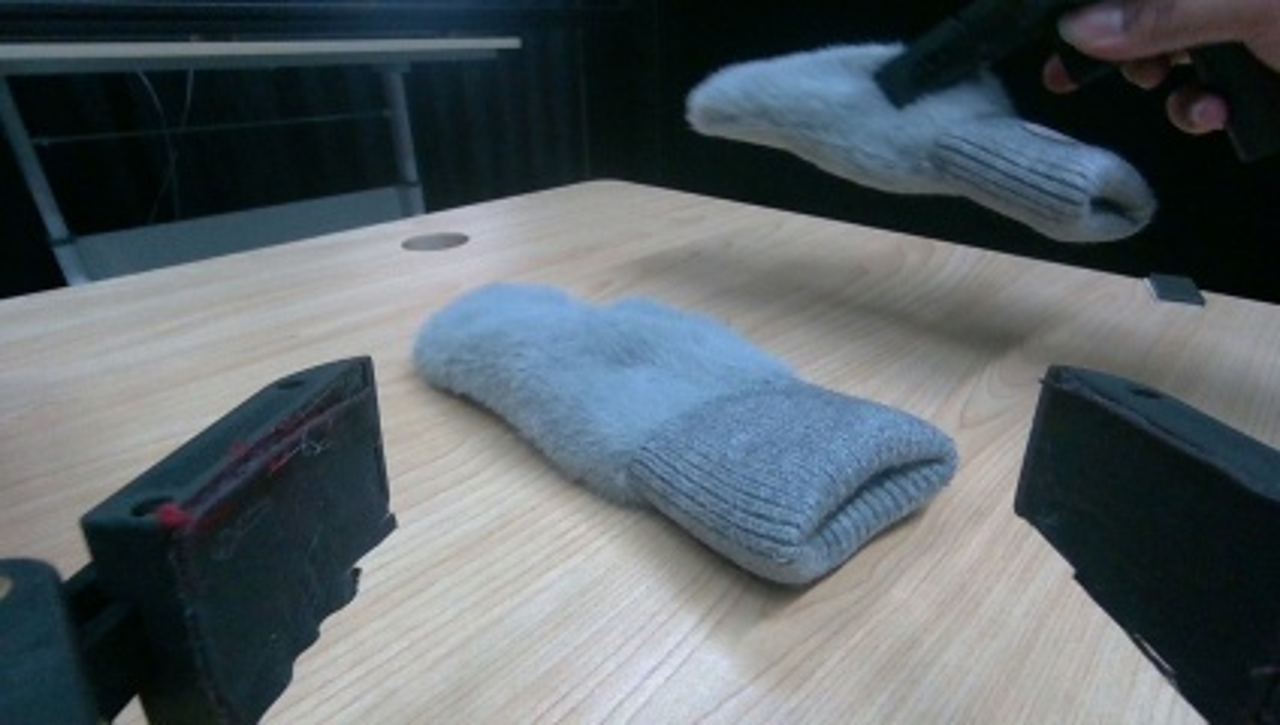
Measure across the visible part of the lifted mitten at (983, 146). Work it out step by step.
Real size ≈ 20.0 cm
Edge pixels: (726, 66), (1155, 200)
Apparent size = √((1155 − 726)² + (200 − 66)²) = 449 px
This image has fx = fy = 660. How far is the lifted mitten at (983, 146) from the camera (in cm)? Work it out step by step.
Depth = focal length × real size / apparent size = 660 × 20.0 / 449 = 29.4 cm
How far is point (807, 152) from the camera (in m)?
0.32
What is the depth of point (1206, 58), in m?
0.24
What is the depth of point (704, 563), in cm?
18.5
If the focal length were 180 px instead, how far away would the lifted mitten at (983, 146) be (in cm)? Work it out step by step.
Depth = focal length × real size / apparent size = 180 × 20.0 / 449 = 8.0 cm
